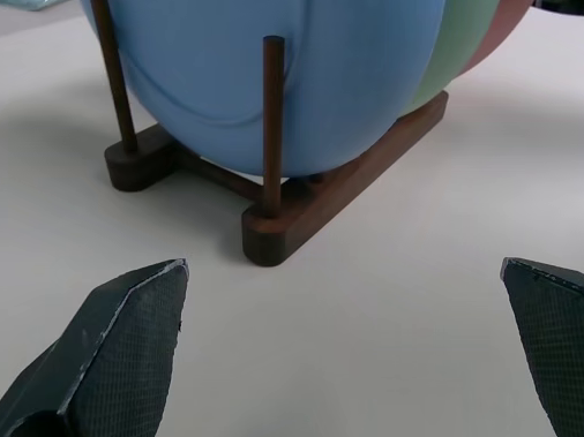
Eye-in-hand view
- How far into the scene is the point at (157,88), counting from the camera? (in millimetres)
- The depth is 219 mm.
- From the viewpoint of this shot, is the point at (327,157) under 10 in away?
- yes
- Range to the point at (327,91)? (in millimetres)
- Around 169 mm.
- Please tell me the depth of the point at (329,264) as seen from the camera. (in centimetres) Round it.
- About 22 cm from the camera.
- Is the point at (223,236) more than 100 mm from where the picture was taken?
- yes
